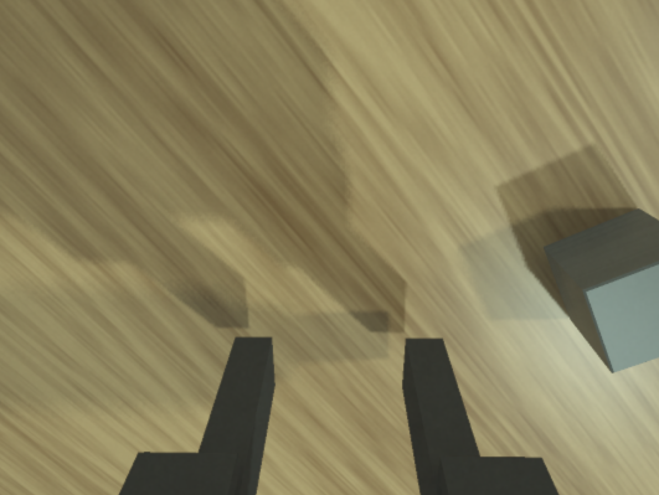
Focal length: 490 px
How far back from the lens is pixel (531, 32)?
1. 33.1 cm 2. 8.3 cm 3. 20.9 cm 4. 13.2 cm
4. 13.2 cm

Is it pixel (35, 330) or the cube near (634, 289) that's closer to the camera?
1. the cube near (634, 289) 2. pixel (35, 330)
1. the cube near (634, 289)

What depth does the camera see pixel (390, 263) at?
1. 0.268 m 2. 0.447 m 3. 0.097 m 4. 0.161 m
4. 0.161 m

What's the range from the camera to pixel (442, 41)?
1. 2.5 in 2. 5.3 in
2. 5.3 in

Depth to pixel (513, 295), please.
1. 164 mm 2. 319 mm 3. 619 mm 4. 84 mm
1. 164 mm

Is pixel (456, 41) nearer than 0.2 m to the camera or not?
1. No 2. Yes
2. Yes

